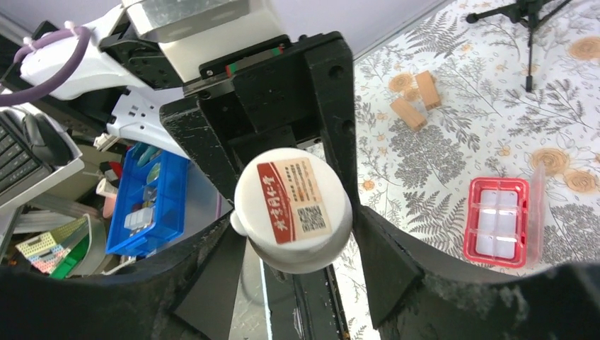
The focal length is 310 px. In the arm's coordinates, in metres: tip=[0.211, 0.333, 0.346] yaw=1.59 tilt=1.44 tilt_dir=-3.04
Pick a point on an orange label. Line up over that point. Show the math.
Orange label: at (298, 217)
Spot straight below the gripper: (447, 300)
Offset right in the picture ~ 0.020 m, after correcting for the viewing angle (in raw pixels, the point is left of the landing spot)
Offset up in the picture ~ -0.018 m, after correcting for the viewing angle (in raw pixels, the point is above the landing spot)
Picture right, in the arm's axes = (cos(yaw), sin(yaw)) = (cos(1.59), sin(1.59)) = (-0.019, 1.000)
Picture up, in the arm's axes = (-sin(yaw), cos(yaw)) = (-1.000, -0.019)
Move = offset right * picture right + offset up * picture up = 0.020 * (-0.019, 1.000) + (-0.018) * (-1.000, -0.019) = (0.018, 0.020) m
Target = tip + move = (0.211, 0.333) + (0.018, 0.020) = (0.229, 0.353) m
Length of the move = sqrt(0.018**2 + 0.020**2) = 0.027 m
Already lined up (within 0.02 m)? 0.027 >= 0.02, so no
